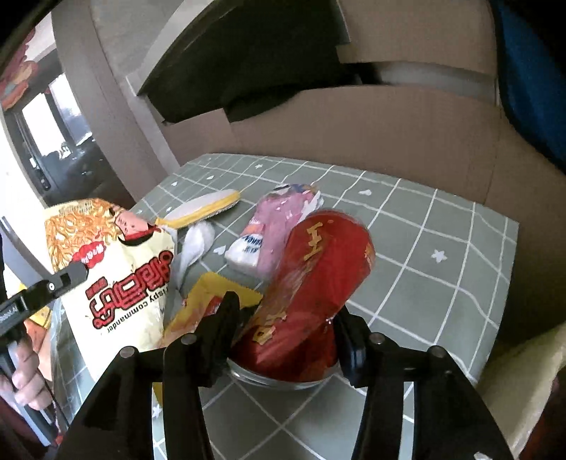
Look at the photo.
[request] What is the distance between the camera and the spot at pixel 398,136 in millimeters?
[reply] about 194 mm
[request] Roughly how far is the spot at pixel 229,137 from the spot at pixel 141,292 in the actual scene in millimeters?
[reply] about 374 mm
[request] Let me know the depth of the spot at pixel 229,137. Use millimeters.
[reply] about 418 mm
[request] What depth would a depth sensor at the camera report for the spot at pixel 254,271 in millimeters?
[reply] about 177 mm
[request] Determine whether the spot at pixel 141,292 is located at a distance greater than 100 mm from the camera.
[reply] yes
